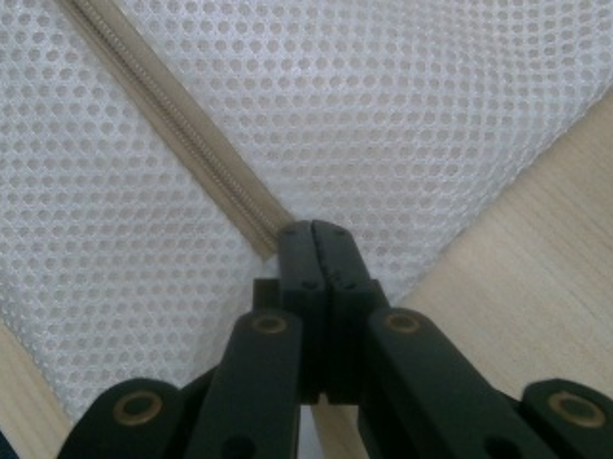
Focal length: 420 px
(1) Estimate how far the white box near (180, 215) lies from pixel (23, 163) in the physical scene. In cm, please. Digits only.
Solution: Not in view.
